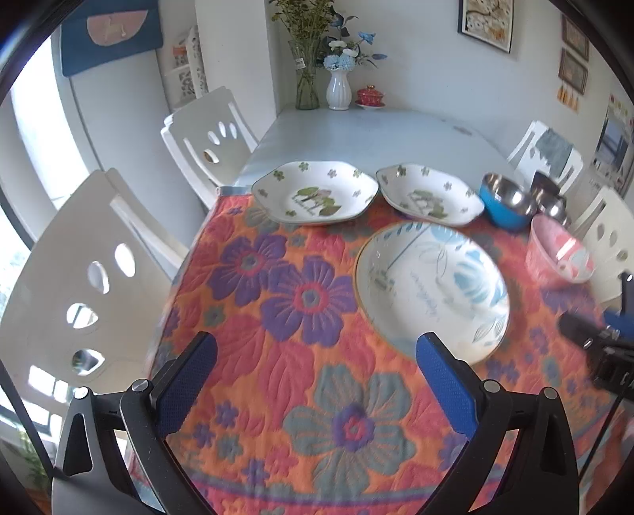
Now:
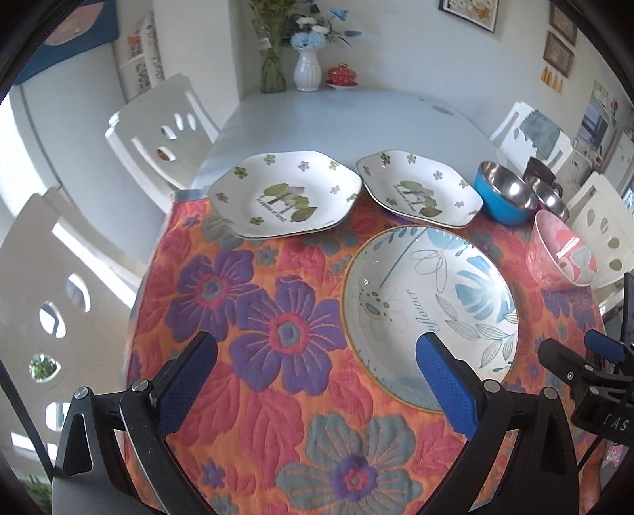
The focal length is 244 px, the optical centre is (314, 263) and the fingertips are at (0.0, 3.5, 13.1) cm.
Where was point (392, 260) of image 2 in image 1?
[399, 248]
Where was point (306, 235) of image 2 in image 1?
[330, 226]
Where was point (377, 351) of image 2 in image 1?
[382, 317]
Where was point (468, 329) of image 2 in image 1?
[463, 309]
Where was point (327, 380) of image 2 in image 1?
[338, 337]
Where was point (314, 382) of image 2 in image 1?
[327, 337]
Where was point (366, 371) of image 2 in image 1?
[372, 331]
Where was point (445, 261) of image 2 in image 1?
[446, 253]
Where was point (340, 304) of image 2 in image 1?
[353, 278]
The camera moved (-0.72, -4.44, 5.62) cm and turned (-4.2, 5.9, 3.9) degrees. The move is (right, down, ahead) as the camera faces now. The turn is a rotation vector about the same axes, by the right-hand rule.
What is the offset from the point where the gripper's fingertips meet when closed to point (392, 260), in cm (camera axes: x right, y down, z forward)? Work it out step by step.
In image 1: (399, 248)
Lens distortion: small
Without the rotation = (399, 248) rotated by (4.2, -5.9, -3.9) degrees = (370, 226)
Disparity in y = 226 − 260 = -34 px
Pixels from centre = 226 − 263 = -37 px
Depth = (focal length × move down − pixels from centre × move ahead) / disparity = (244 × (-4.44) − (-37) × 5.62) / (-34) = (-1083.36 − (-207.94)) / (-34) = -875.42 / (-34) = 25.7 cm
Right of the camera ≈ 8.5 cm
Down from the camera ≈ -0.4 cm
Offset = (right, down, depth) − fingertips = (8.5, -0.4, 25.7) − (0.0, 3.5, 13.1) = (8.5, -3.9, 12.6) cm
Would closing now pinch that exact spot? no
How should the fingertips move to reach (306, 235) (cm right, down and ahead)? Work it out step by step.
In image 1: (330, 226)
Lens distortion: small
Without the rotation = (330, 226) rotated by (4.2, -5.9, -3.9) degrees = (302, 207)
Disparity in y = 207 − 235 = -28 px
Pixels from centre = 207 − 263 = -56 px
Depth = (focal length × move down − pixels from centre × move ahead) / disparity = (244 × (-4.44) − (-56) × 5.62) / (-28) = (-1083.36 − (-314.72)) / (-28) = -768.64 / (-28) = 27.5 cm
Right of the camera = (x − centre x) × depth / focal length = (306 − 314) × 27.5 / 244 = -0.9 cm
Down from the camera = (y − centre y) × depth / focal length = (235 − 263) × 27.5 / 244 = -3.2 cm
Offset = (right, down, depth) − fingertips = (-0.9, -3.2, 27.5) − (0.0, 3.5, 13.1) = (-0.9, -6.7, 14.4) cm
Would closing now pinch that exact spot? no
